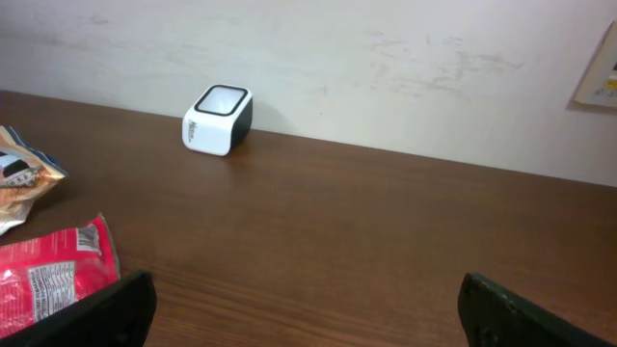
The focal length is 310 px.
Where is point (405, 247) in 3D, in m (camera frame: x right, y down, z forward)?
(0.119, 0.090, 0.373)

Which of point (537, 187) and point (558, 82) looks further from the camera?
point (537, 187)

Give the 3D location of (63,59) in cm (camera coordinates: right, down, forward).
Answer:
(-51.5, -24.0, 65.7)

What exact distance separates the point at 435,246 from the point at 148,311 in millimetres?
357

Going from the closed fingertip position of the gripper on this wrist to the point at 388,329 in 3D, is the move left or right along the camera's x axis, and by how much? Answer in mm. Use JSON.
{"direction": "right", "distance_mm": 74}

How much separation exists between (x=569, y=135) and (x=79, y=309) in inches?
27.71

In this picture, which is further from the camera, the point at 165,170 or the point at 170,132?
the point at 170,132

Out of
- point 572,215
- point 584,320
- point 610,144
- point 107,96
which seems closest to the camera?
point 584,320

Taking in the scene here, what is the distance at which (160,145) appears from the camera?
55.0 centimetres

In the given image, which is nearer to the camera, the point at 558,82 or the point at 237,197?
the point at 237,197

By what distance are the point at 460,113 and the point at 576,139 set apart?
20.3 cm

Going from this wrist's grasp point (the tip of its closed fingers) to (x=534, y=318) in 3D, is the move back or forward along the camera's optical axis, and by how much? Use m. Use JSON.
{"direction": "back", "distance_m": 0.029}

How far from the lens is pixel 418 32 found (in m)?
0.511

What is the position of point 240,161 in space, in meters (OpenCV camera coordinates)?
(-0.109, -0.018, 0.523)

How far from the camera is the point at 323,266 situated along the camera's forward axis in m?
0.334

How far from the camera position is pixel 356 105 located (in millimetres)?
588

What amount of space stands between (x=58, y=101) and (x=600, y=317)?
38.18 inches

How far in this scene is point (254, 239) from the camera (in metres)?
0.360

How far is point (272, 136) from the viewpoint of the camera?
62.9 cm

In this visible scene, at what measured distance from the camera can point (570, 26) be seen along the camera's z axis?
0.470 meters

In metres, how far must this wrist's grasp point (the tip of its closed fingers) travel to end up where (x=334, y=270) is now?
0.248

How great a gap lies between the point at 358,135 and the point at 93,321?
578 mm

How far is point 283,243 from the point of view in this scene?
0.360m

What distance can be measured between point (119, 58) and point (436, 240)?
0.675 meters

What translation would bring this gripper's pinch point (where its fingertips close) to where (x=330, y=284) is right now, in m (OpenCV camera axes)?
(0.025, 0.078, 0.219)

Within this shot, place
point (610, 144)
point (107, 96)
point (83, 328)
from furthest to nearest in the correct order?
point (107, 96) → point (610, 144) → point (83, 328)

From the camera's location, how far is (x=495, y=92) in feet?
1.745
